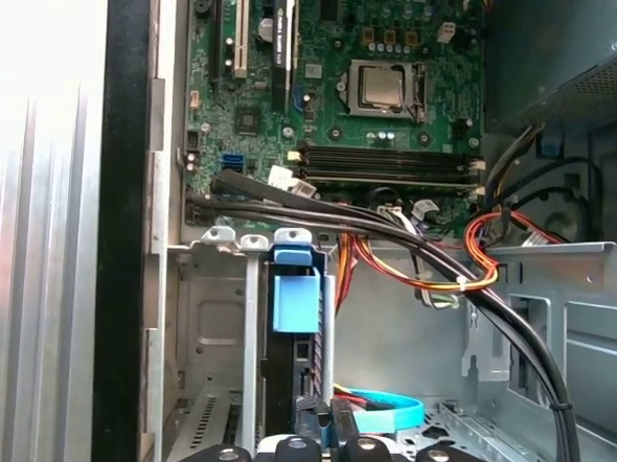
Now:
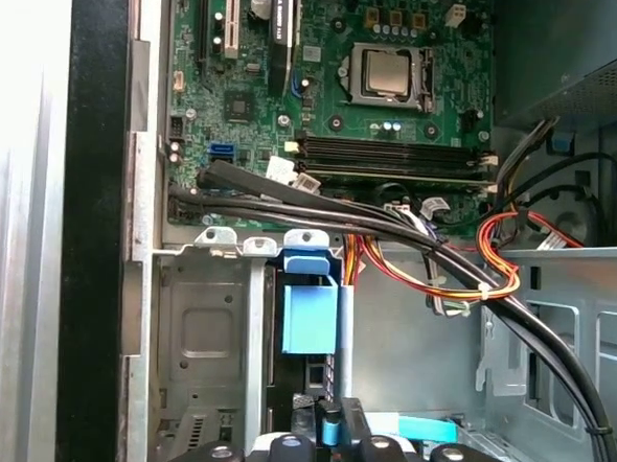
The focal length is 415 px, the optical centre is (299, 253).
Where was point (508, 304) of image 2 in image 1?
[485, 296]
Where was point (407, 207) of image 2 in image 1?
[399, 209]
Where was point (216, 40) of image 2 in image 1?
[228, 62]
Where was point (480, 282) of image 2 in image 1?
[459, 275]
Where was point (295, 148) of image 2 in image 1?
[297, 157]
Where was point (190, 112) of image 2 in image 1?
[205, 126]
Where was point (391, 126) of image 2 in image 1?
[386, 135]
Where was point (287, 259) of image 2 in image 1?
[276, 253]
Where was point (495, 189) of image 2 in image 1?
[483, 192]
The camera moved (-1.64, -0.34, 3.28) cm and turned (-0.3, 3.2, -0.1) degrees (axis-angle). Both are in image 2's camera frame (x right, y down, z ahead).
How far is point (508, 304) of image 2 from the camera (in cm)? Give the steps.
Match in image 1: (485, 296)
Lens distortion: small
Without the rotation = (485, 296) rotated by (0.3, -3.2, 0.1) degrees = (458, 293)
Disparity in x = 458 - 508 = -50 px
Pixels from centre = 458 - 299 = 159 px
Depth = (focal length * move right - pixels from centre * move ahead) / disparity = (415 * (-1.64) - 159 * 3.28) / (-50) = (-680.6 - 521.52) / (-50) = -1202.12 / (-50) = 24.0 cm
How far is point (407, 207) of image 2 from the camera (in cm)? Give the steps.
Match in image 1: (399, 209)
Lens distortion: small
Without the rotation = (399, 209) rotated by (0.3, -3.2, 0.1) degrees = (375, 207)
Disparity in x = 375 - 407 = -32 px
Pixels from centre = 375 - 299 = 76 px
Depth = (focal length * move right - pixels from centre * move ahead) / disparity = (415 * (-1.64) - 76 * 3.28) / (-32) = (-680.6 - 249.28) / (-32) = -929.88 / (-32) = 29.1 cm
